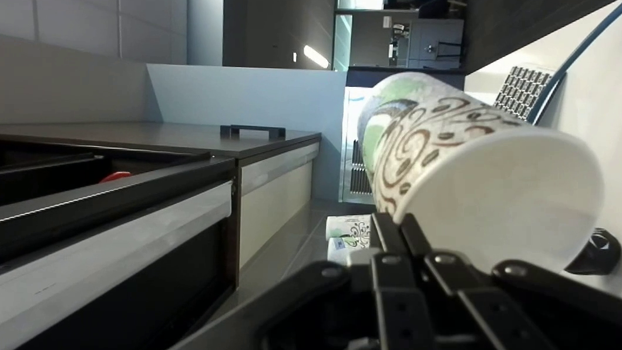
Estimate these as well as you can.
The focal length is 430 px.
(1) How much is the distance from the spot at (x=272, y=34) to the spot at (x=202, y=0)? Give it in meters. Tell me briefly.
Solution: Just about 1.25 m.
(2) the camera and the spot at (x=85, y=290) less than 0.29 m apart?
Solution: No.
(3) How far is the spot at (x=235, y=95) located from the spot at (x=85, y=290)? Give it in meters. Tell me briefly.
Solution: My estimate is 1.90 m.
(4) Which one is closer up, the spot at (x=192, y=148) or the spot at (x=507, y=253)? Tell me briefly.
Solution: The spot at (x=507, y=253) is closer to the camera.
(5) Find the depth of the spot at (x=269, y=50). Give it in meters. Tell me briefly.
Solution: Depth: 4.60 m.
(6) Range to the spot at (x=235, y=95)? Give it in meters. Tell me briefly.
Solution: Close to 2.35 m.
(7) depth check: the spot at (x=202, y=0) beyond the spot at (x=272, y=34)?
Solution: No.
